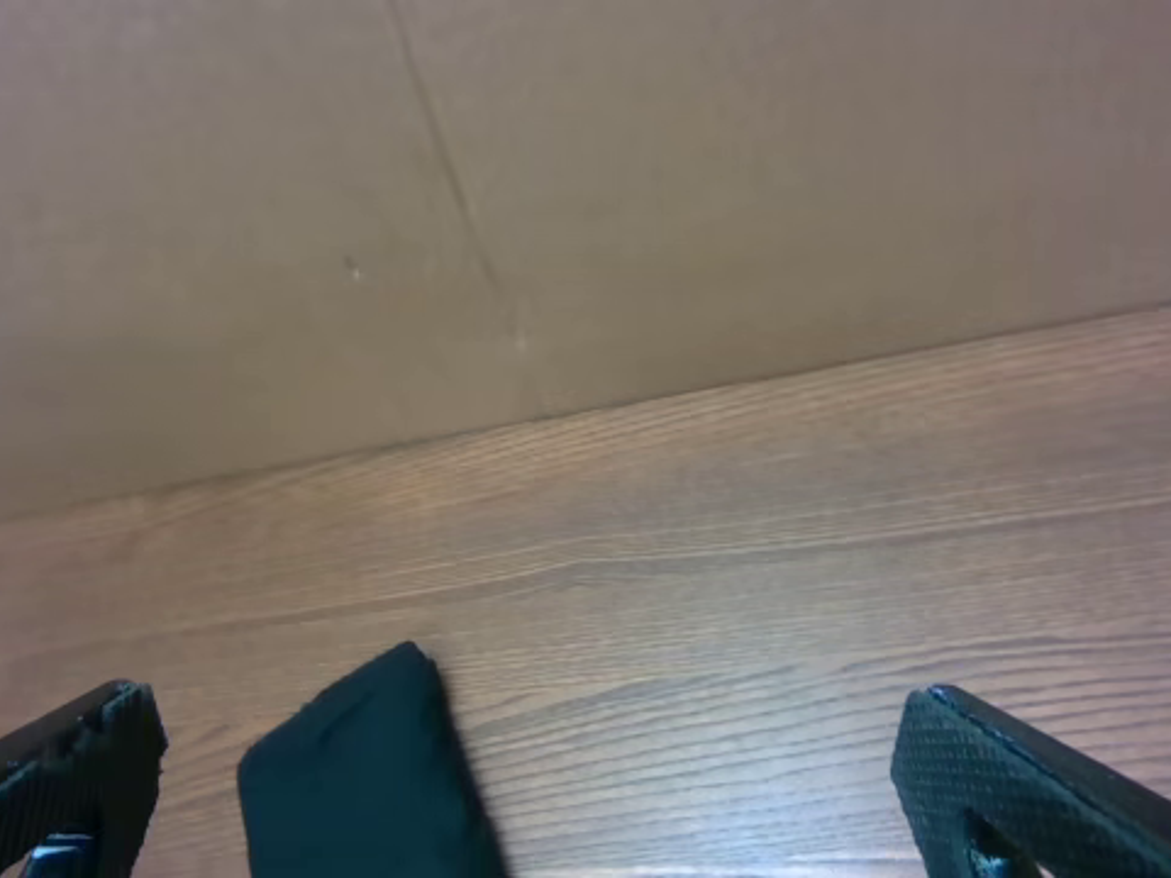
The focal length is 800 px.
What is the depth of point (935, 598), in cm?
54.9
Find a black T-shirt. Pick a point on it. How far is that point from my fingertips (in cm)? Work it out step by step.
Where the fingertips would meet: pixel (525, 725), depth ≈ 9.5 cm
Black T-shirt: pixel (364, 769), depth ≈ 56.0 cm
Forward = object depth − fingertip depth = 56.0 − 9.5 = 46.5 cm
Right of the fingertips ≈ -11.5 cm
Down from the fingertips ≈ 20.3 cm
Straight-line distance = √(forward² + right² + down²) = √(46.5² + (-11.5)² + 20.3²) = 52.0 cm
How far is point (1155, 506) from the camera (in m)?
0.543
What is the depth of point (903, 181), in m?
0.542
